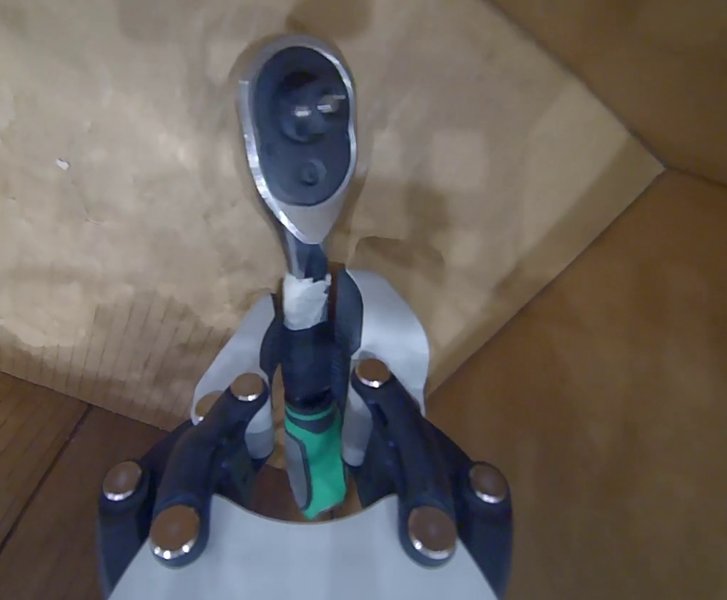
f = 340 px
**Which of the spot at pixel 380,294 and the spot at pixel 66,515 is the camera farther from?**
spot at pixel 66,515

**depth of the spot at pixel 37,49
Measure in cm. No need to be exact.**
8

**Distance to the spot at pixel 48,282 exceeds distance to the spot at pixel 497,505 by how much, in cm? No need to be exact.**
5

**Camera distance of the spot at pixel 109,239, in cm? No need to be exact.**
12

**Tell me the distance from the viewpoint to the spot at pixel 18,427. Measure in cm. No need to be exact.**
15

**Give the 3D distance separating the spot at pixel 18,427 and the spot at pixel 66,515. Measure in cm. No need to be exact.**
5

